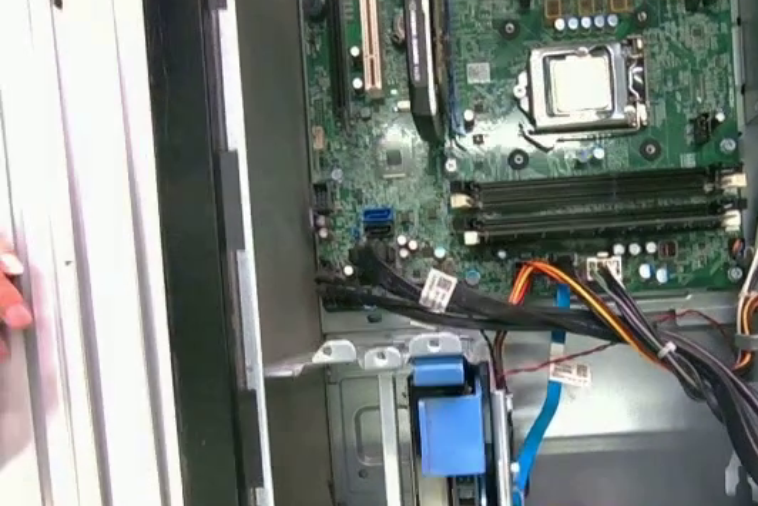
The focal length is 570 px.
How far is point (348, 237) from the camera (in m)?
0.329
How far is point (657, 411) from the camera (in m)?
0.344
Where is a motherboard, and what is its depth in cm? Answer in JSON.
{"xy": [502, 121], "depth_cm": 32.5}
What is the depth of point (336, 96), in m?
0.324
